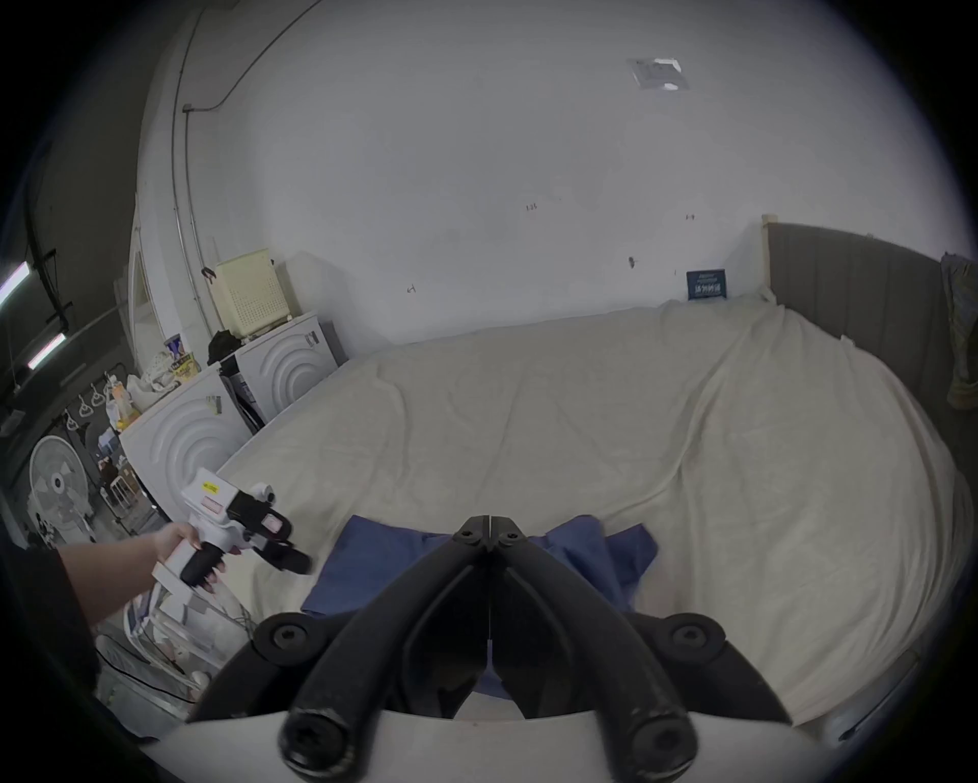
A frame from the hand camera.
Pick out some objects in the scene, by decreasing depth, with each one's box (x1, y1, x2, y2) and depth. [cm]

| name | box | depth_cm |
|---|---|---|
| white washing machine | [234, 313, 337, 424] | 116.2 |
| dark blue box | [687, 269, 727, 300] | 89.3 |
| blue cloth | [302, 515, 658, 698] | 34.7 |

